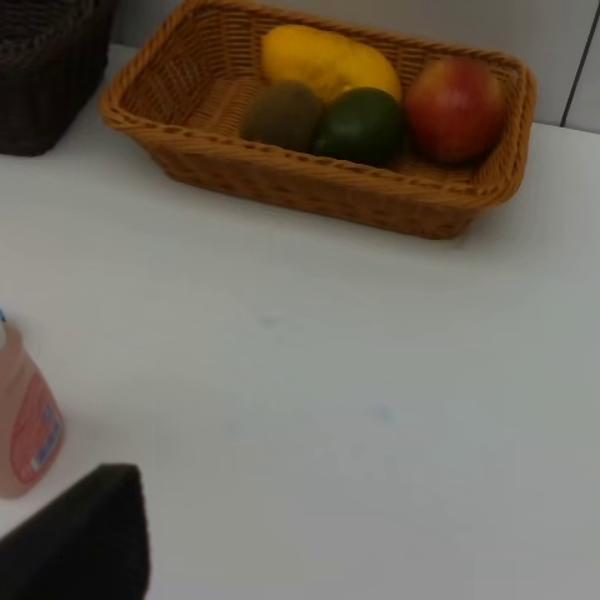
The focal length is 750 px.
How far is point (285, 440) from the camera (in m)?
0.434
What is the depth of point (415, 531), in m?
0.402
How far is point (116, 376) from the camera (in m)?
0.453
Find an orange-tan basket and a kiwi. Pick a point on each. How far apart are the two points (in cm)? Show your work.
Orange-tan basket: at (179, 99), depth ~ 61.3 cm
Kiwi: at (281, 118), depth ~ 54.4 cm
Difference in the image plane ~ 9.7 cm
Depth difference = 61.3 - 54.4 = 6.9 cm
Straight-line distance = sqrt(difference in the image plane**2 + depth difference**2) = sqrt(9.7**2 + 6.9**2) = 11.9 cm
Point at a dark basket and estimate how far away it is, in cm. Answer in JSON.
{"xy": [46, 46], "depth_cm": 52.4}
